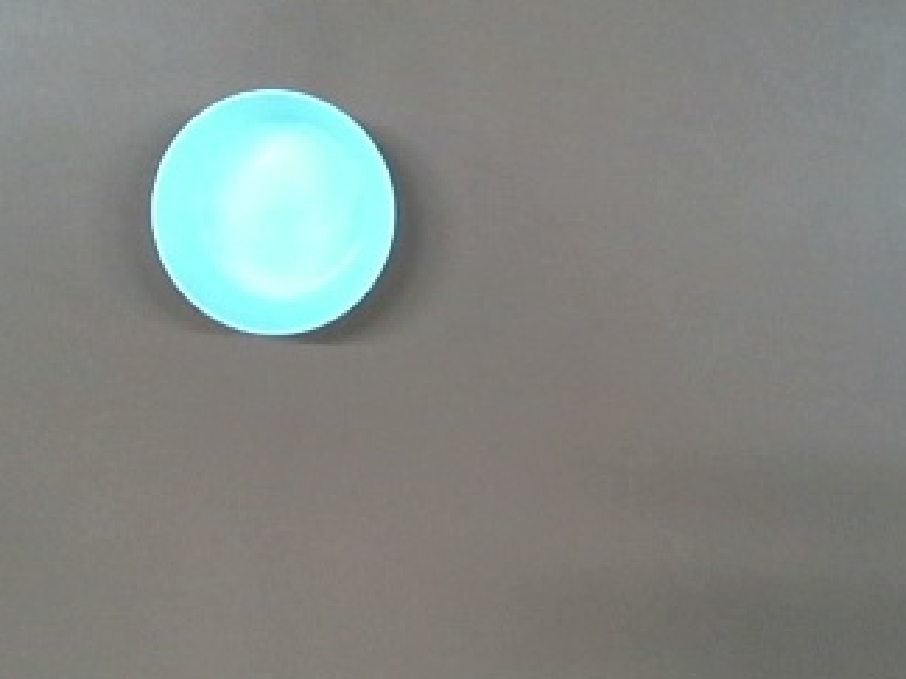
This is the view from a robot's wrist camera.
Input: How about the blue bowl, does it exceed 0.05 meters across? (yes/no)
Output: yes
